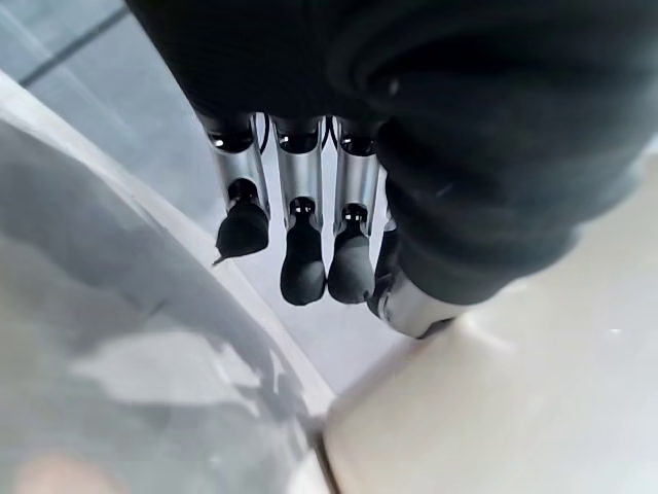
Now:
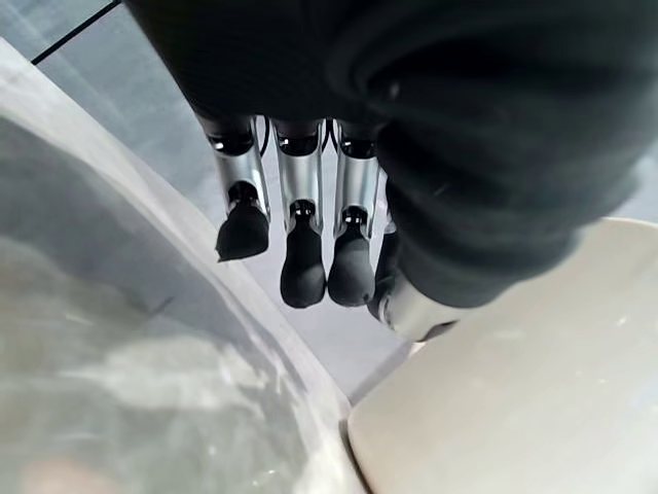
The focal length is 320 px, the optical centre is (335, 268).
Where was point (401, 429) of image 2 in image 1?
out of view
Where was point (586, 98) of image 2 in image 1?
on the gripper
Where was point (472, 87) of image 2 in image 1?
on the gripper
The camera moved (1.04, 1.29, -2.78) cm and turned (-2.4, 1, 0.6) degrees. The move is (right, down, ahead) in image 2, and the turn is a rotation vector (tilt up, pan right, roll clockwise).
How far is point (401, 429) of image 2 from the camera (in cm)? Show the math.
Same point in image 1: out of view, so can't triangulate
Depth by eye: about 14.3 cm
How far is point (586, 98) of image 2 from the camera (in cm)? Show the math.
Same point in image 1: it moves with the camera, so can't triangulate
Depth by eye: about 4.4 cm
